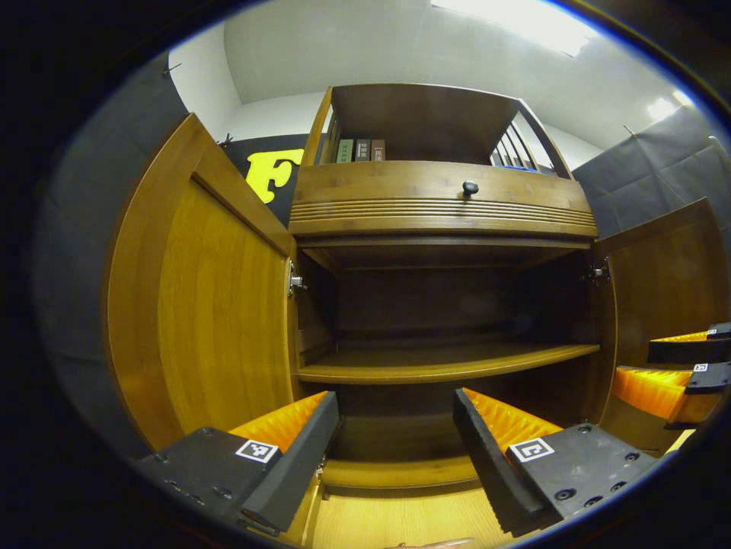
Q1. The dark round knob at (x=470, y=187) is how far from the camera?
A1. 13 inches

Q2. The spot at (x=435, y=409) is how far from the camera?
A2. 24 inches

Q3. The spot at (x=534, y=348) is how far from the camera?
A3. 16 inches

Q4. The spot at (x=249, y=211) is how far from the camera?
A4. 8 inches

Q5. The spot at (x=284, y=430) is how far from the camera?
A5. 4 inches

Q6. The spot at (x=306, y=163) is how far from the camera?
A6. 17 inches

Q7. Say the depth of the spot at (x=529, y=310).
A7. 22 inches

